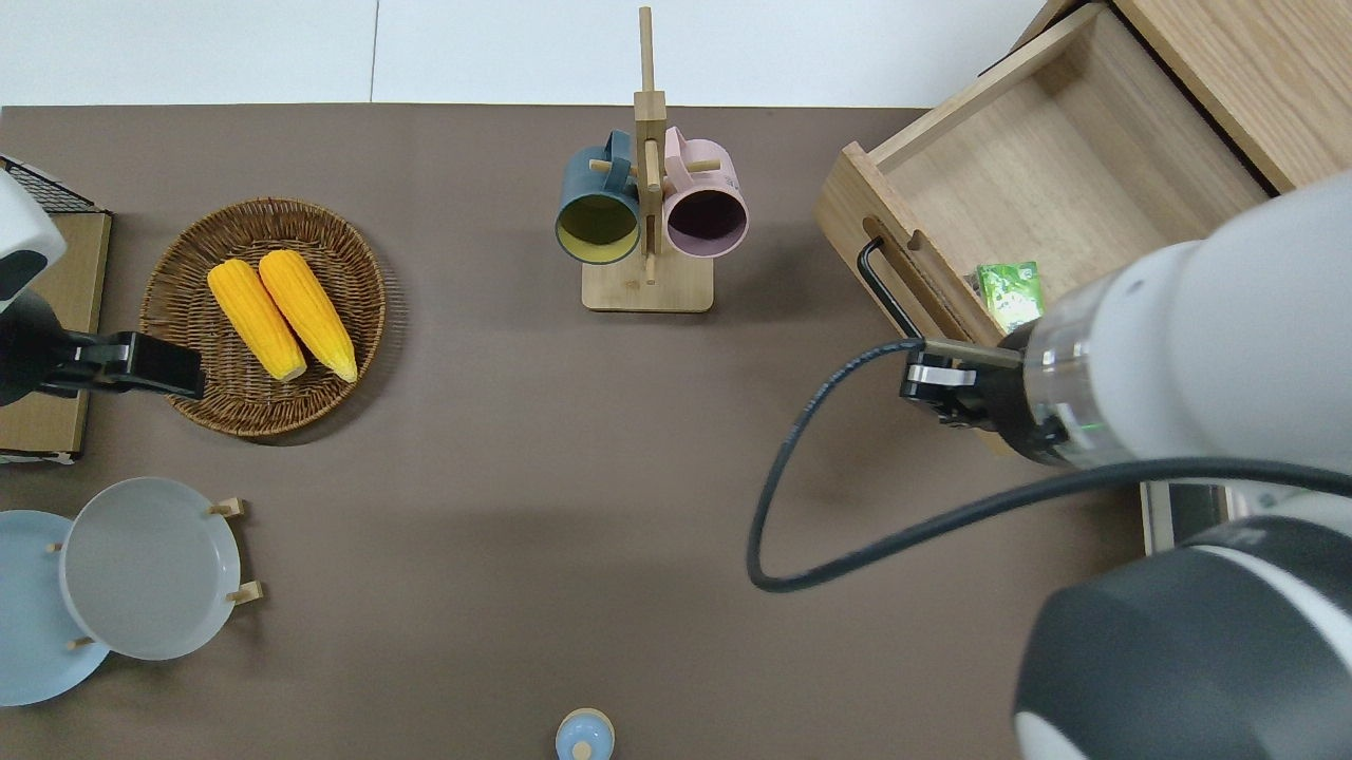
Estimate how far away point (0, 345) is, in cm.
38.0
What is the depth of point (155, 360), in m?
0.45
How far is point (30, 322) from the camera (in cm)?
39.7
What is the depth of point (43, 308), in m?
0.41
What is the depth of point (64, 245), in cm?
36.5
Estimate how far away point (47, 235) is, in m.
0.35
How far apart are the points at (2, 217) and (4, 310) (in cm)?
6.1
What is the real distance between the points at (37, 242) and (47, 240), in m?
0.004
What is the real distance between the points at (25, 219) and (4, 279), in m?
0.03
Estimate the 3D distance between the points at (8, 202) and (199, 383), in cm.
18.5
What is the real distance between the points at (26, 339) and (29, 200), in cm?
8.1
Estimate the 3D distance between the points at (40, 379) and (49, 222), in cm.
10.3
